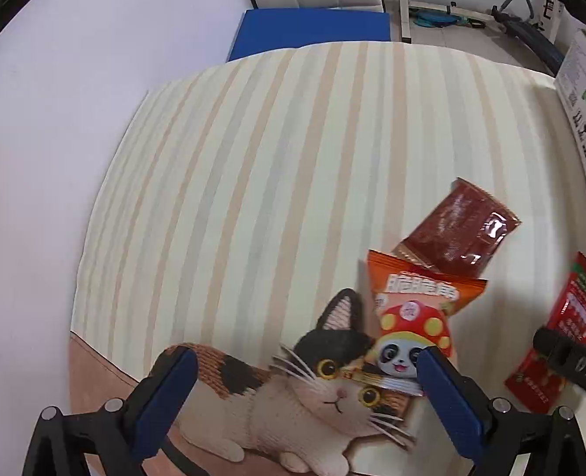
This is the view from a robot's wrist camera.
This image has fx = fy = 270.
Q: Is it the striped tablecloth at pixel 260,169 or the panda at pixel 413,318 that's closer to the camera?
A: I'd say the panda.
Q: How far does pixel 505,278 lie from the point of view of this shot?
A: Roughly 0.155 metres.
Q: The dark red-brown packet at pixel 457,230 — depth?
A: 0.174 metres or so.
Q: How far into the scene is pixel 358,59, counting from the camera?
A: 0.264 metres or so.
Q: Pixel 423,238 — depth?
A: Looks like 0.180 metres.
Q: is the camera less than 0.32 metres away from pixel 319,232
A: yes
Q: How much distance separates the camera from pixel 494,84?
A: It's about 0.203 metres away.
Q: Say how far the striped tablecloth at pixel 260,169 is from pixel 494,84.
A: Somewhere around 0.283 metres.
